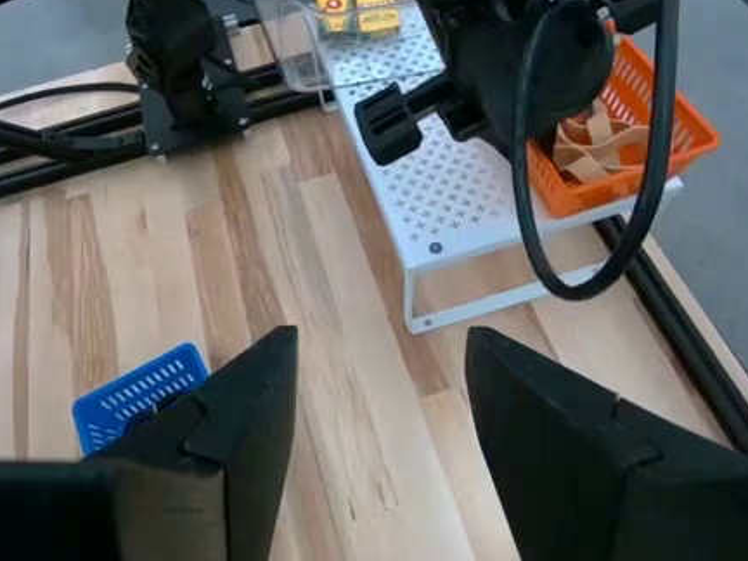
the blue basket at pixel column 104, row 411 lateral displacement relative to the gripper: Left by 0.206 meters
the orange basket at pixel column 568, row 198 fingertip range: 0.321 meters
the blue basket at pixel column 104, row 411 along-axis offset from the gripper tips: 0.307 meters
